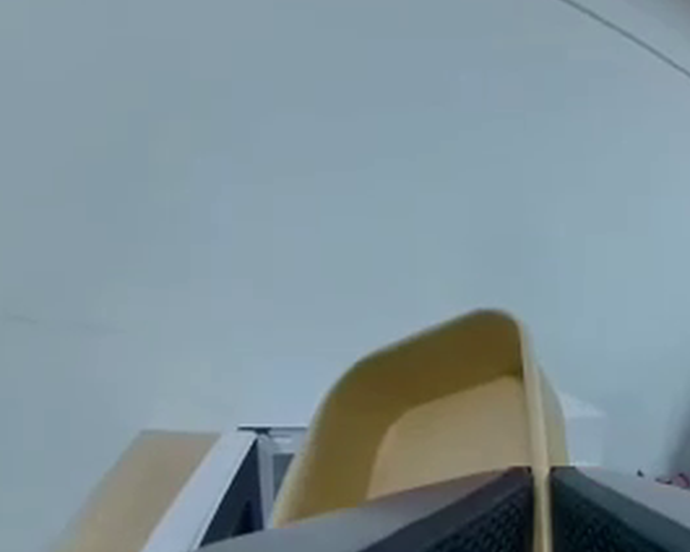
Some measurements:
How far are the point at x=305, y=339 and the point at x=186, y=131 from each other (cm)? Number only. -> 51.0
Range to the point at x=217, y=227 (cm)? Number only. -> 88.8
distance the point at x=277, y=69 and the point at x=594, y=230
I need it in cm. Number only. -> 95.9
Is the separation between the point at x=277, y=69 and the camera under 46 centimetres? -> no
Camera distance of the point at x=305, y=339 (cm)? Number only. -> 92.5
Estimate depth: the point at x=594, y=230. I need it in cm. Number only. -> 100.1
In this picture, how far from the camera is the point at x=404, y=334 (cm)? Number only. -> 95.3
